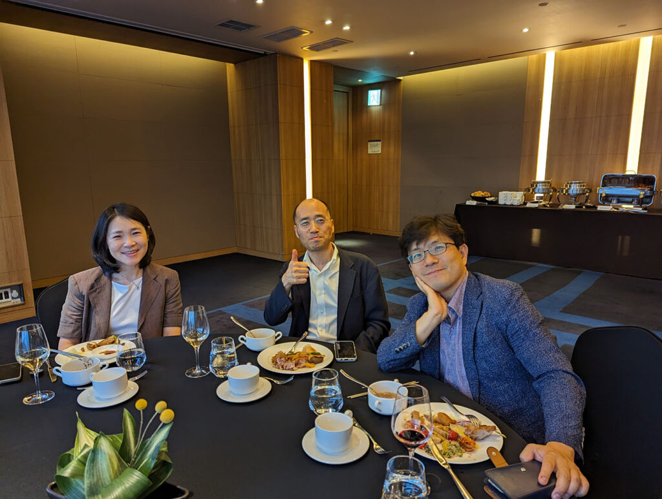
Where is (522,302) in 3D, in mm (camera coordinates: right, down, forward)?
(704, 195, 1492)

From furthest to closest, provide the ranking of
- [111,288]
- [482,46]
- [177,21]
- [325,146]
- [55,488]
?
[325,146] > [482,46] > [177,21] > [111,288] > [55,488]

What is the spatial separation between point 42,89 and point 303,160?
396 cm

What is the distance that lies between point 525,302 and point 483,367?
287mm

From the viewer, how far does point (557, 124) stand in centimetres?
709

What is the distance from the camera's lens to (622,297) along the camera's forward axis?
511 cm

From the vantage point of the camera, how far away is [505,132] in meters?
7.71

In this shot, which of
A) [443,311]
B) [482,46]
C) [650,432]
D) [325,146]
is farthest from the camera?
[325,146]

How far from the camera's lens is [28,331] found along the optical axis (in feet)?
4.56

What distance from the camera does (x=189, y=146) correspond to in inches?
285

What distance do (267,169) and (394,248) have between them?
3003mm

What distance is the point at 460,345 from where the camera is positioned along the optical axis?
1.56 metres

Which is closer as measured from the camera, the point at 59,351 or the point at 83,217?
the point at 59,351

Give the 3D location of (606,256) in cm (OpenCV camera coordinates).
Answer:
(418, 11, 614)

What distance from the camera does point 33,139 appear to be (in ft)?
18.2

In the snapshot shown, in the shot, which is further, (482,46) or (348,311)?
(482,46)

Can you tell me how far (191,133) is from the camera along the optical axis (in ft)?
23.7

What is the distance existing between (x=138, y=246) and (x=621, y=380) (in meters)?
2.10

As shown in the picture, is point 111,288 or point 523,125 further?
point 523,125

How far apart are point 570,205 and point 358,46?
4.20 metres

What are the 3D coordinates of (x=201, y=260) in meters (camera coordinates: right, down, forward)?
(-2.39, 0.20, 7.46)

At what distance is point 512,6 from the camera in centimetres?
475

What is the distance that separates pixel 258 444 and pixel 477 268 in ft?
19.8
